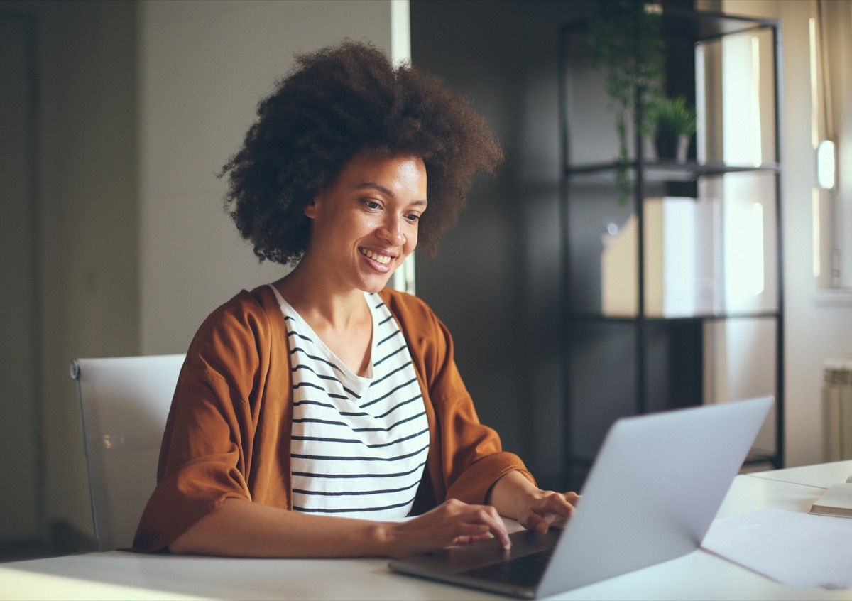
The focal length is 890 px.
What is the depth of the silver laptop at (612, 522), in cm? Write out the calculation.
Opposite edges: (387, 566), (745, 457)
True span ≈ 38.1 cm
Span in the image = √((745 − 387)² + (566 − 457)²) = 374 px
Distance from the camera = focal length × true span ÷ span in the image = 890 × 38.1 ÷ 374 = 90.7 cm
